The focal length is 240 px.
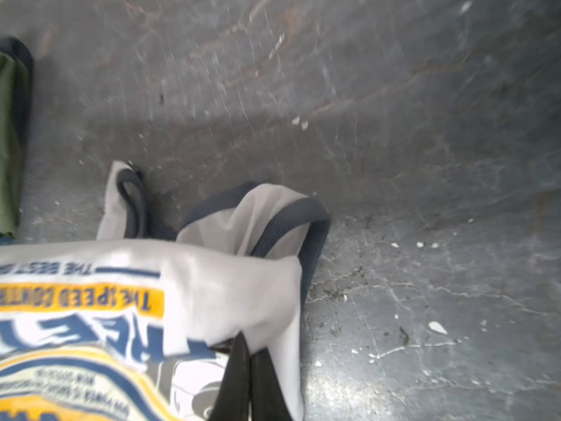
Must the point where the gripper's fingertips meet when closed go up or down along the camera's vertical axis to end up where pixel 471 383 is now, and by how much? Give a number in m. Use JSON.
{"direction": "down", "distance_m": 0.042}

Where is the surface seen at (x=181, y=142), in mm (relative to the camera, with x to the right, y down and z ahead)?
(-88, -56, 198)

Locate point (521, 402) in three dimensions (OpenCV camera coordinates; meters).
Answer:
(0.129, 0.097, 0.143)

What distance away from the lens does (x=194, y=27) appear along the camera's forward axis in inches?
7.70

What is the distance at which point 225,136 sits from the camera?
0.19 m

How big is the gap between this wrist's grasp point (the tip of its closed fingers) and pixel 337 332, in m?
0.09

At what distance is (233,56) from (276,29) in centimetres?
3.7

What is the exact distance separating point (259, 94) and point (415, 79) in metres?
0.10

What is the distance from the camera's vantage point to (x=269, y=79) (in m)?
0.18

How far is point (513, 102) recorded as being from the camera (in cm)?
14.5

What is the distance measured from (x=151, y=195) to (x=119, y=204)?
31 mm

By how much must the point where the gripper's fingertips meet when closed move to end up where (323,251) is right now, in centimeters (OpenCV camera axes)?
(4.1, -2.4, 7.5)

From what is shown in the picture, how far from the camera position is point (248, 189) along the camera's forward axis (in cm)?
17.5

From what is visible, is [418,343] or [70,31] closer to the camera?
[418,343]

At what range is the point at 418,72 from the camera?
0.16 meters

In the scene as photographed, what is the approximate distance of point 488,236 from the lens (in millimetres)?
147

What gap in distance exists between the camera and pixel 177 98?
19.9cm

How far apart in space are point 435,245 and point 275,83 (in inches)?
5.81

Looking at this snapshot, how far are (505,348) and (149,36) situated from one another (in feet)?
1.11

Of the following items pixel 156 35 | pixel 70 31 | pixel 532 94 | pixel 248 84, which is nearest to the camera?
pixel 532 94

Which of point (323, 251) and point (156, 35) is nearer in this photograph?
point (323, 251)

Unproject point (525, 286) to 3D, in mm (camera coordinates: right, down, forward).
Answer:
(131, 38, 143)

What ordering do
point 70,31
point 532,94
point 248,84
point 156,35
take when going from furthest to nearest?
point 70,31 → point 156,35 → point 248,84 → point 532,94

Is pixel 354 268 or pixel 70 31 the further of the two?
pixel 70 31

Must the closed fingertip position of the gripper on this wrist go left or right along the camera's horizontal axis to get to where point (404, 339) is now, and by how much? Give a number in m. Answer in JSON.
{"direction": "right", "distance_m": 0.088}

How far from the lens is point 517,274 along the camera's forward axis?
144 millimetres

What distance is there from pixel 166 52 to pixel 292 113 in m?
0.13
